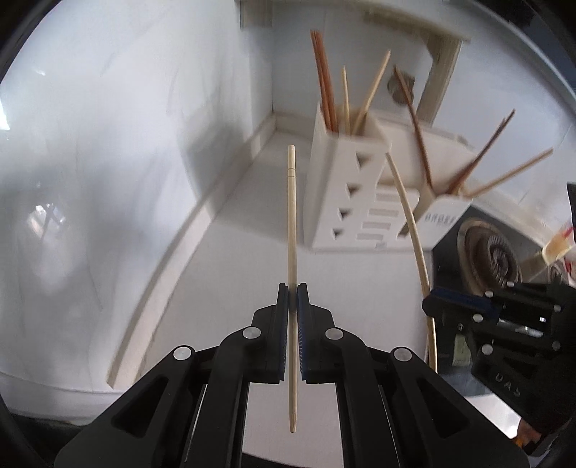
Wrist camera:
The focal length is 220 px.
Where along the depth axis is the speckled white counter near (223, 288), counting from the camera? 26.3 cm
Pick the nearer of the white slotted plastic utensil holder near (345, 194) and the surface at (411, 304). the white slotted plastic utensil holder near (345, 194)
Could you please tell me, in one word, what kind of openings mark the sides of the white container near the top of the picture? Slots
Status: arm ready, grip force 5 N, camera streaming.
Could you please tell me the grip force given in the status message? 5 N
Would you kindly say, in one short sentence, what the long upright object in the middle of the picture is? It is a thin, light-coloured stick that looks like a chopstick.
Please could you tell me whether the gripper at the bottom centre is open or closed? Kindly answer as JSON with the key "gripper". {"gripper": "closed"}
